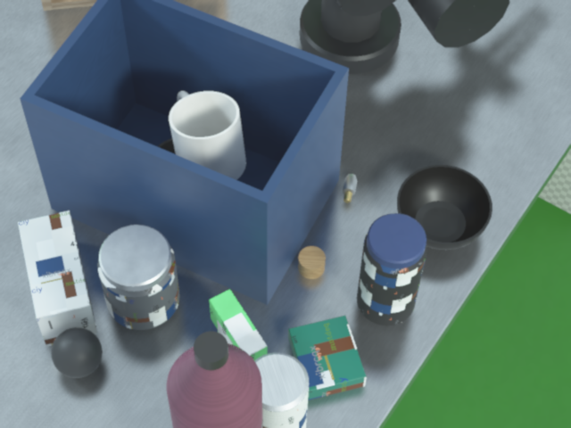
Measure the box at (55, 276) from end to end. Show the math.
True size ~ 13.6 cm
Endpoints: (43, 217), (67, 328)
Size in pixels = sqrt((67 - 43)**2 + (328 - 217)**2) = 114 px
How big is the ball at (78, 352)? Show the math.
True size ~ 5.6 cm
Endpoints: (51, 352), (102, 352)
Size in pixels = 102 - 51 = 51 px
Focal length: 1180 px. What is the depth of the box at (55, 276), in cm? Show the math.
Depth = focal length * true size / size in pixels = 1180 * 13.6 / 114 = 140.8 cm
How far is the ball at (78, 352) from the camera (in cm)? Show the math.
Depth = focal length * true size / size in pixels = 1180 * 5.6 / 51 = 129.6 cm
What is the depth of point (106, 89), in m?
1.444
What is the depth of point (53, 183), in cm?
139.8
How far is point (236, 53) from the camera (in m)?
1.356
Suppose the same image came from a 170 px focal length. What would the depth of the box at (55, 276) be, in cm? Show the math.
Depth = focal length * true size / size in pixels = 170 * 13.6 / 114 = 20.3 cm
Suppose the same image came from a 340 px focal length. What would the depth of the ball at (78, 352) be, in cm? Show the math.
Depth = focal length * true size / size in pixels = 340 * 5.6 / 51 = 37.3 cm
